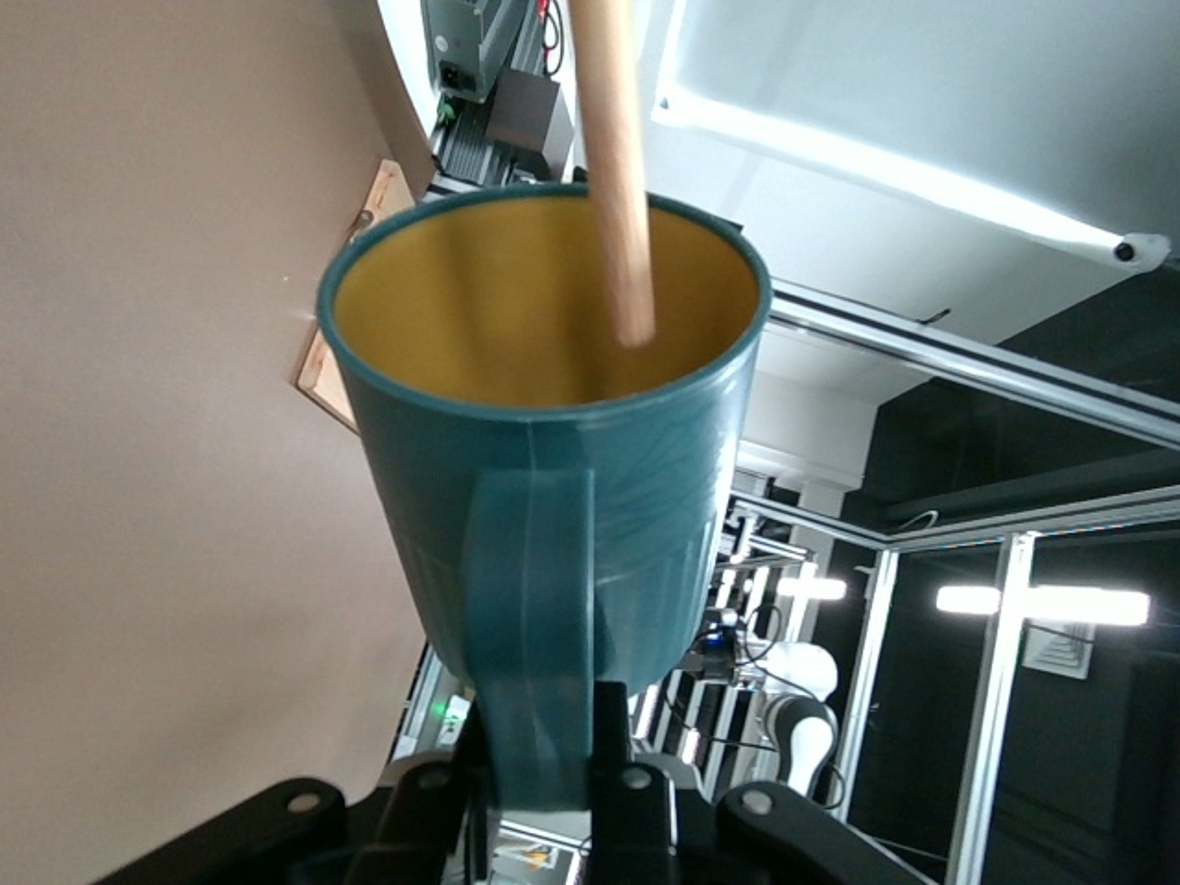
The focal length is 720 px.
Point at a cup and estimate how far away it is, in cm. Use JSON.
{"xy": [550, 461], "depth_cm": 10.6}
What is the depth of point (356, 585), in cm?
106.8
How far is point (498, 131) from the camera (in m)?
0.835
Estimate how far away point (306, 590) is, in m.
0.842
